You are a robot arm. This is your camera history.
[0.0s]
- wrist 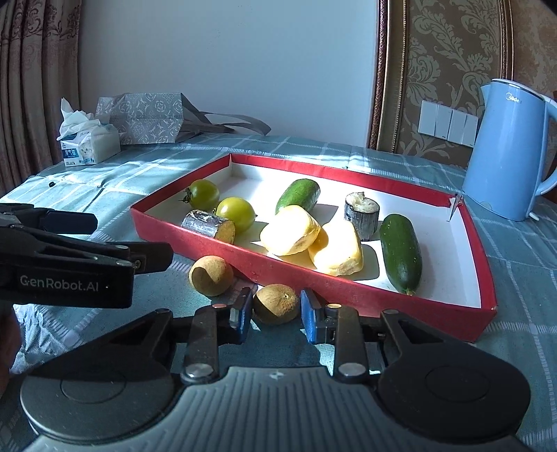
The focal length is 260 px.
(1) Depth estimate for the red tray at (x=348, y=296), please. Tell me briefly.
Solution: Somewhere near 15.4 cm.
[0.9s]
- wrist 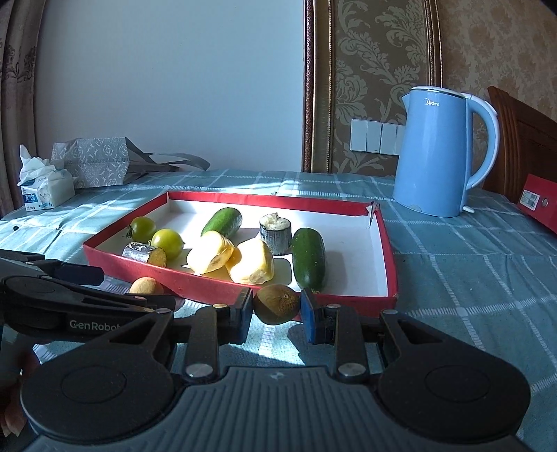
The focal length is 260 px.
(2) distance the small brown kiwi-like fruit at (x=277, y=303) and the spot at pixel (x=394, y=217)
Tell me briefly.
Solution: 32.7 cm
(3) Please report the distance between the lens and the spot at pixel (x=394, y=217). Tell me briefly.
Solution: Looks like 39.4 cm.
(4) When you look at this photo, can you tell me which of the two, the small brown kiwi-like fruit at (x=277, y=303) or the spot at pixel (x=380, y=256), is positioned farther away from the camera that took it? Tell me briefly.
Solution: Probably the spot at pixel (x=380, y=256).
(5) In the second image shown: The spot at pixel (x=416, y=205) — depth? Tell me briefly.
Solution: Looks like 41.8 cm.
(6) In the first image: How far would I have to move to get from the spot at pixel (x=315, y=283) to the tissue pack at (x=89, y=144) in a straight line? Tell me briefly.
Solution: That's roughly 54.1 cm.
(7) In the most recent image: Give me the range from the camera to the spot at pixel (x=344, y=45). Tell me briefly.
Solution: That's 55.2 cm.
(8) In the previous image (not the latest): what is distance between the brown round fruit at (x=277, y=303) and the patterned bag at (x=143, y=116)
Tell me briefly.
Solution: approx 57.3 cm
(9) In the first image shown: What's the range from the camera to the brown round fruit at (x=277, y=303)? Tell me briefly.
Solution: Close to 15.1 cm.
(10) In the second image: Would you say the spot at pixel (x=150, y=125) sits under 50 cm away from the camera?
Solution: no
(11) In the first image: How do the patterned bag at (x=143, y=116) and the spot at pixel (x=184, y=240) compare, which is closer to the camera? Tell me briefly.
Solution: It looks like the spot at pixel (x=184, y=240) is nearer.
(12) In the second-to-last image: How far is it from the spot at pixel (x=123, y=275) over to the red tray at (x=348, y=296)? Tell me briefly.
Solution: That's roughly 12.5 cm.
